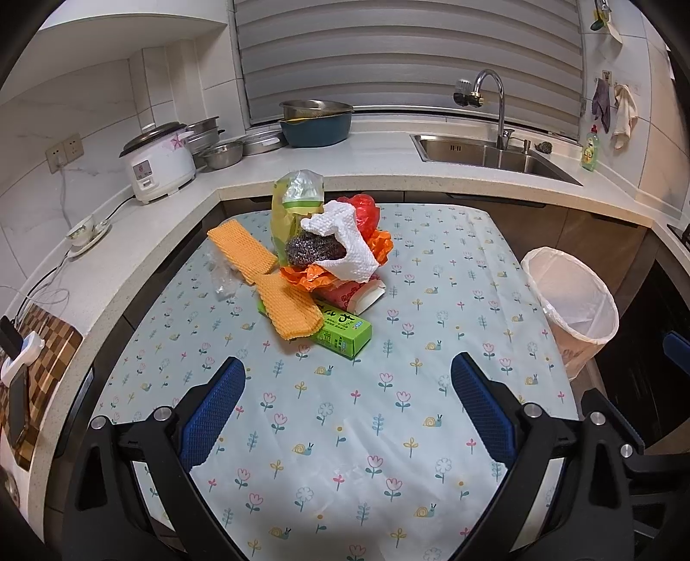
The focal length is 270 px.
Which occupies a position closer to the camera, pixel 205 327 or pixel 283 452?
pixel 283 452

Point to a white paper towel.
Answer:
(345, 241)

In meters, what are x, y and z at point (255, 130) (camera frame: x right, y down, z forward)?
(-0.423, -0.701, 1.059)

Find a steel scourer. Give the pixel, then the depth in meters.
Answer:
(312, 250), 0.316 meters

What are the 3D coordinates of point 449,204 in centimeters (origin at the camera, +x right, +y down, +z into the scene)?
(25.4, -18.4, 59.8)

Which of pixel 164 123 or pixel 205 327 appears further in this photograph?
pixel 164 123

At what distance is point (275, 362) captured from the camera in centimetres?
31.2

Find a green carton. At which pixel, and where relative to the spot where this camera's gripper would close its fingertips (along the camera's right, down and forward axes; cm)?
(345,330), offset (0.0, 2.4, 17.3)

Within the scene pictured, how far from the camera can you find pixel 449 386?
0.262 meters

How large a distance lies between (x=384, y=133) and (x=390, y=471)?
1117mm

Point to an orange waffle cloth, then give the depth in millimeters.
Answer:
(267, 285), 362 millimeters

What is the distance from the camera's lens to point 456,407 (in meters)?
0.242

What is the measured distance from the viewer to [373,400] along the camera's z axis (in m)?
0.263

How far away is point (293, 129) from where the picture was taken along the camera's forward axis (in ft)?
2.669

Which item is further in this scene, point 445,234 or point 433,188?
point 433,188

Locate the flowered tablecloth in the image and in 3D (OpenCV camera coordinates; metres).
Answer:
[388, 431], at (0.043, 0.153, 0.234)

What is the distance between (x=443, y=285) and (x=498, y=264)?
0.124 metres

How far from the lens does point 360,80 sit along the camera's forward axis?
89.8cm

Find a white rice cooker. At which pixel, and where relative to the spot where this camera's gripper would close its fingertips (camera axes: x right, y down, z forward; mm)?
(157,166), offset (-573, -380, 473)

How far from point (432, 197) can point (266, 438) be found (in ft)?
1.959

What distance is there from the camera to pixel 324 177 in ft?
1.974

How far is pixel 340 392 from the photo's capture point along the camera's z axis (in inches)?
10.81

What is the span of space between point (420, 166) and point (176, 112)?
3.760 feet
